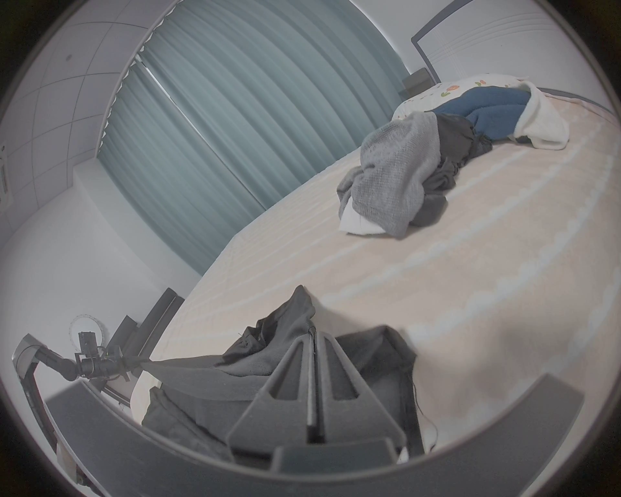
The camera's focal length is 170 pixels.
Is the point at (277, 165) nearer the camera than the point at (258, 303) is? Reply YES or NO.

NO.

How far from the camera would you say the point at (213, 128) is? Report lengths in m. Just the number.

1.11

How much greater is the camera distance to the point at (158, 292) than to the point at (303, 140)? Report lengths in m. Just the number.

0.50

